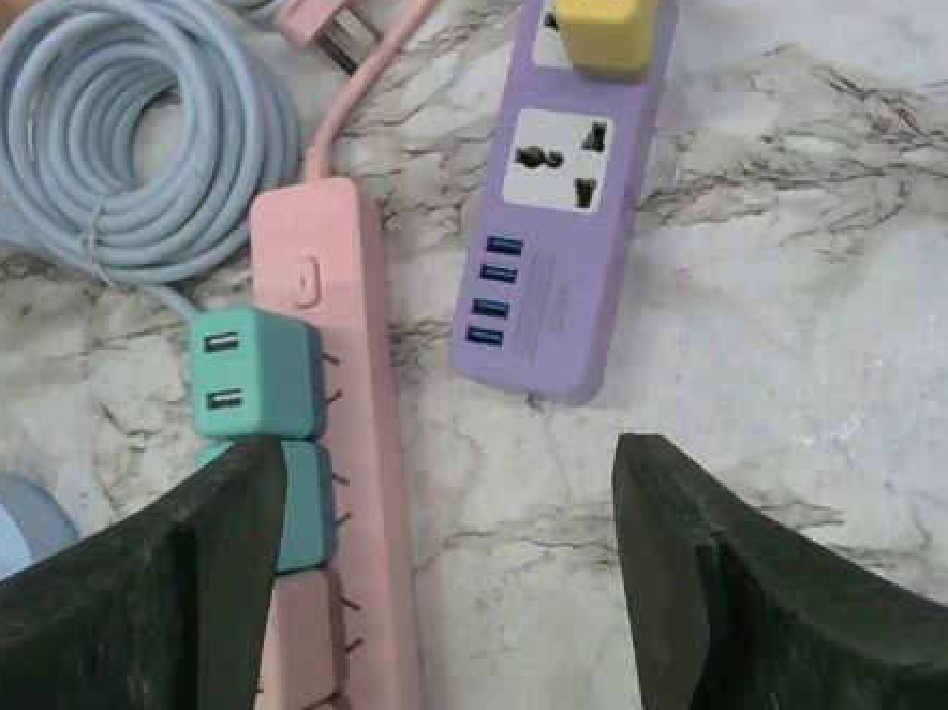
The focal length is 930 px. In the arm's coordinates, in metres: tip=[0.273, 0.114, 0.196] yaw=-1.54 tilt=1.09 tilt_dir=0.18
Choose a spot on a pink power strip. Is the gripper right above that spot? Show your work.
Pink power strip: at (318, 230)
Spot straight below the gripper: (618, 487)
Gap right in the picture: about -0.100 m
Gap up in the picture: about 0.093 m
Picture right, in the arm's axes = (cos(yaw), sin(yaw)) = (cos(-1.54), sin(-1.54)) = (0.031, -1.000)
Picture up, in the arm's axes = (-sin(yaw), cos(yaw)) = (1.000, 0.031)
Move = gap right * picture right + gap up * picture up = -0.100 * (0.031, -1.000) + 0.093 * (1.000, 0.031) = (0.090, 0.103) m
New position = tip + move = (0.273, 0.114) + (0.090, 0.103) = (0.363, 0.217) m
Distance to move = sqrt(0.090^2 + 0.103^2) = 0.137 m
Lined up (within 0.02 m)? 0.137 >= 0.02, so no
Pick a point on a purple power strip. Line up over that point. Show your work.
Purple power strip: at (571, 138)
Spot straight below the gripper: (618, 487)
Gap right in the picture: about -0.006 m
Gap up in the picture: about 0.115 m
Picture right, in the arm's axes = (cos(yaw), sin(yaw)) = (cos(-1.54), sin(-1.54)) = (0.031, -1.000)
Picture up, in the arm's axes = (-sin(yaw), cos(yaw)) = (1.000, 0.031)
Move = gap right * picture right + gap up * picture up = -0.006 * (0.031, -1.000) + 0.115 * (1.000, 0.031) = (0.115, 0.010) m
New position = tip + move = (0.273, 0.114) + (0.115, 0.010) = (0.388, 0.124) m
Distance to move = sqrt(0.115^2 + 0.010^2) = 0.115 m
Lined up already (within 0.02 m)? 0.115 >= 0.02, so no
